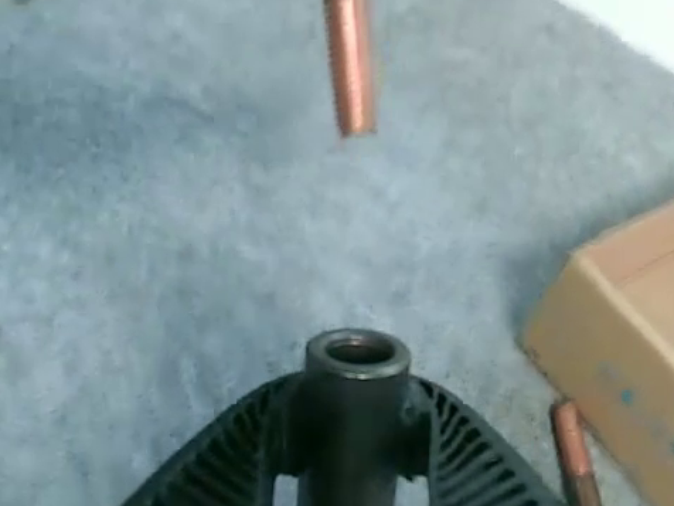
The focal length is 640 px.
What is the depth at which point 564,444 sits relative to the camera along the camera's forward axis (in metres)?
0.222

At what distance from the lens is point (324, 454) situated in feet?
0.369

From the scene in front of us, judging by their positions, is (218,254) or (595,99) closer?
(218,254)

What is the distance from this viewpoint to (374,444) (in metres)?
0.111

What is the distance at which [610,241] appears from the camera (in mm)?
230

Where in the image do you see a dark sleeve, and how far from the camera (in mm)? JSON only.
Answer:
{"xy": [351, 417], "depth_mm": 109}

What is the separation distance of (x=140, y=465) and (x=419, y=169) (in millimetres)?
188

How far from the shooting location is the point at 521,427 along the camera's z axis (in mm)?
230

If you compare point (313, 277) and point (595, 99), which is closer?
point (313, 277)

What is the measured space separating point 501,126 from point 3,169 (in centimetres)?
24.4

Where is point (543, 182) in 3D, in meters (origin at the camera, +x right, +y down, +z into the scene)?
(0.108, -0.037, 0.328)

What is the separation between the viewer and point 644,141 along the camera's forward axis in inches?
14.55

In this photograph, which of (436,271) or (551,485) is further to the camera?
(436,271)

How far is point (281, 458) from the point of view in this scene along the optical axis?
0.362ft

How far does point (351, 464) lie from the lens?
0.366 ft

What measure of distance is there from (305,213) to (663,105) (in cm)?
26.4

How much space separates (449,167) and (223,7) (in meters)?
0.170

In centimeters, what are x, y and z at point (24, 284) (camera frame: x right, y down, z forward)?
(-11.1, 1.1, 23.9)
